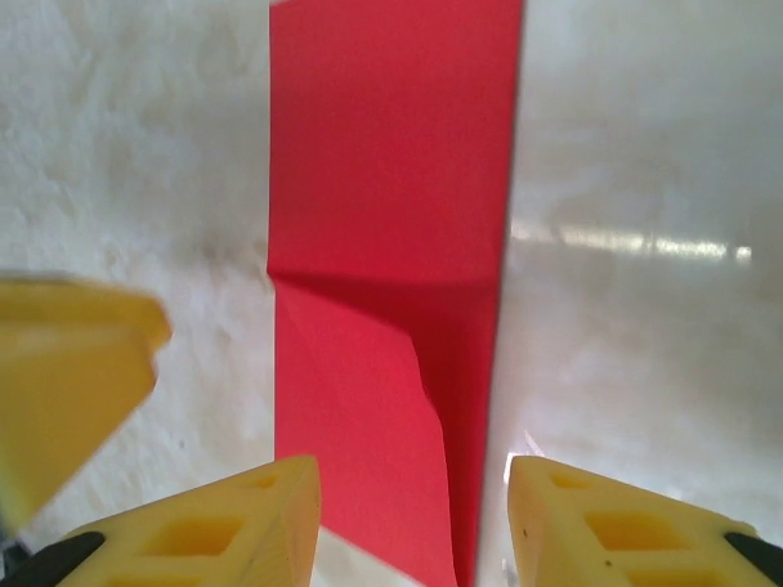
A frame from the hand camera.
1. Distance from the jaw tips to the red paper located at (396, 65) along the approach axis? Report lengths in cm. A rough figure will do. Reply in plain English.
Estimated 10 cm.
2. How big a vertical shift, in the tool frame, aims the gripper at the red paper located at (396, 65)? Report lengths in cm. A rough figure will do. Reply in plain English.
Jog 7 cm up.
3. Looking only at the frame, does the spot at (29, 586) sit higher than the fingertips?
No.
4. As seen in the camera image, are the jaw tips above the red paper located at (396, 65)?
No.
